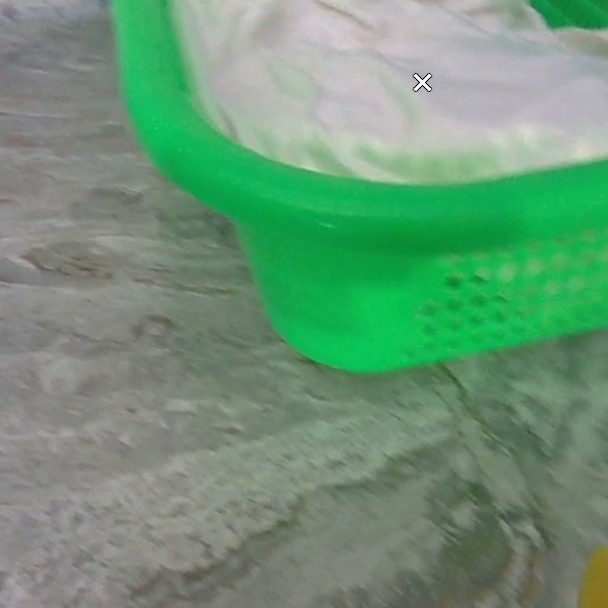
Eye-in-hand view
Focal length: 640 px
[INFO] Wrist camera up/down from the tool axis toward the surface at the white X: Up.
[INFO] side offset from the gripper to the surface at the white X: Right by 5.9 cm.
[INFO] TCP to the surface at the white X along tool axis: 18.2 cm.
